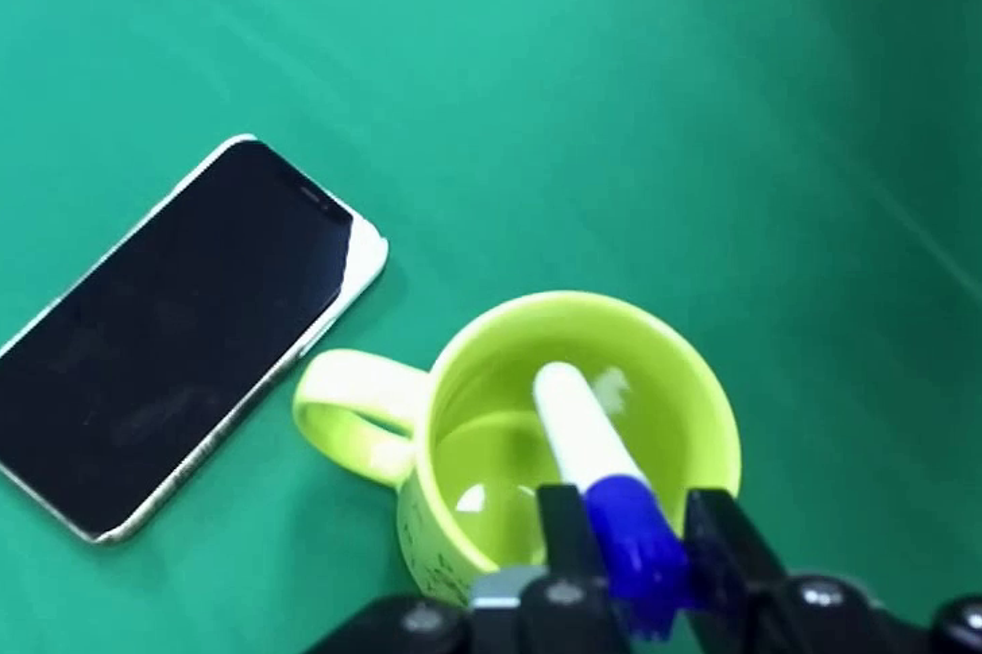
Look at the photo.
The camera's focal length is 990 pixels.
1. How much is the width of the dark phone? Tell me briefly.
About 7.3 cm, judging by the image.
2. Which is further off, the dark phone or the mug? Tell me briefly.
That's the dark phone.
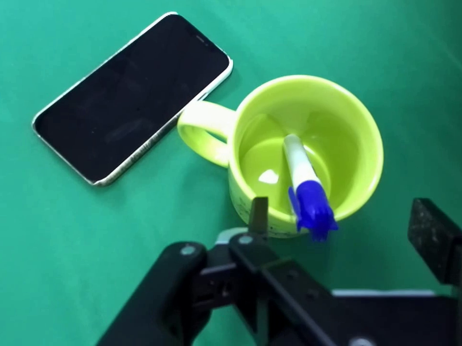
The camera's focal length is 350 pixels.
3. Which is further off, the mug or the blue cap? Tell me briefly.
That's the mug.
